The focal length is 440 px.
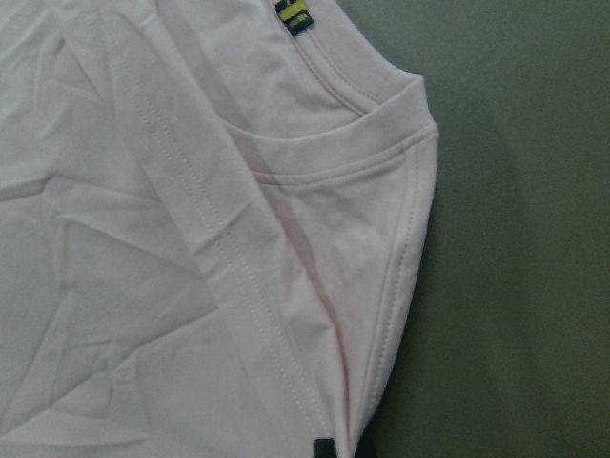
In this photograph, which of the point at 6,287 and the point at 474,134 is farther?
the point at 6,287

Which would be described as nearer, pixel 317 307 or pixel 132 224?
pixel 317 307

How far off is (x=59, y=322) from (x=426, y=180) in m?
0.208

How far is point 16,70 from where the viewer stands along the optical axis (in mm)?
248

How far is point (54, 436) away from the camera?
237 millimetres

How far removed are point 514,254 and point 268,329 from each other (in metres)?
0.119

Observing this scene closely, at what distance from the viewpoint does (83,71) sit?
244mm

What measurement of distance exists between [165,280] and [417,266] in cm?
12.9

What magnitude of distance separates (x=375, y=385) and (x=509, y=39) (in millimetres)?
167

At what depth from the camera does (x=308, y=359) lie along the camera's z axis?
8.02 inches

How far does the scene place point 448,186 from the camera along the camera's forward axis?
0.205 meters

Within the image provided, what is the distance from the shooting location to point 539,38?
7.78 inches

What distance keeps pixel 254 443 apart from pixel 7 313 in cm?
15.9

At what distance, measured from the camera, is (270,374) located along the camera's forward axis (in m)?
0.211

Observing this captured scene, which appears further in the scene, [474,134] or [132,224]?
[132,224]

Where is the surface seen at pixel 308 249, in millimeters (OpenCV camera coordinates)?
(1, 11, 219)

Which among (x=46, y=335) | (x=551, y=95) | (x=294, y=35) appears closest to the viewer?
(x=551, y=95)

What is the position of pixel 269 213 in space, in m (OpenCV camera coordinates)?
(-0.018, -0.007, 0.219)

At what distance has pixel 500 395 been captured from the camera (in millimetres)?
202

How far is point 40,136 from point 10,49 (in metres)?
0.053

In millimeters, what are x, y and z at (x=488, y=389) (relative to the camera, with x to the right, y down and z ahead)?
(84, 75, 203)

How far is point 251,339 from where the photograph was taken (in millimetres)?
216

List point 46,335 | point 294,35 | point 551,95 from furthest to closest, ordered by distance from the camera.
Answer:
point 46,335, point 294,35, point 551,95
